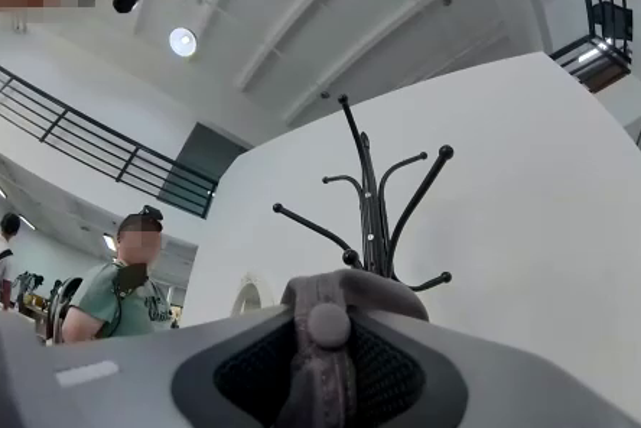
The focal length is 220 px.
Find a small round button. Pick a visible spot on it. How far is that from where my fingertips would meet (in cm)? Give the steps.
Where the fingertips would meet: pixel (311, 304), depth ≈ 10.7 cm
Small round button: pixel (329, 326), depth ≈ 9.0 cm
Forward = object depth − fingertip depth = 9.0 − 10.7 = -1.7 cm
Right of the fingertips ≈ 0.9 cm
Down from the fingertips ≈ 0.3 cm
Distance = √(forward² + right² + down²) = √((-1.7)² + 0.9² + 0.3²) = 1.9 cm
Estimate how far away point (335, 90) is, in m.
4.69
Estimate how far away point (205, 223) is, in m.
3.33
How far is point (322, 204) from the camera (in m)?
1.10
